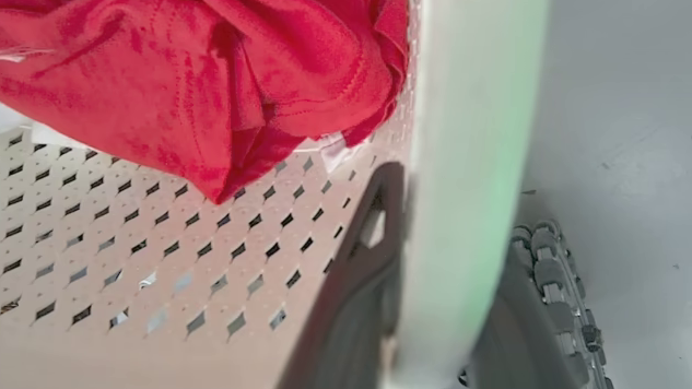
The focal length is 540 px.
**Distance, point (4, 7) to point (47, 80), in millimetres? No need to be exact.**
26

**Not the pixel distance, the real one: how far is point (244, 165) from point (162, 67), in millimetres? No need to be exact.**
48

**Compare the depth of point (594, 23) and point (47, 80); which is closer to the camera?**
point (47, 80)

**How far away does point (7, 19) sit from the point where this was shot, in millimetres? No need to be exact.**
183

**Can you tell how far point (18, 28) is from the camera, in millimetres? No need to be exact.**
184

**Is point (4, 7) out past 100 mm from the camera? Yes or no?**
yes

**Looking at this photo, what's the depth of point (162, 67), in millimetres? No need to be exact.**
192

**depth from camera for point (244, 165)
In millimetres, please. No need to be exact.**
219

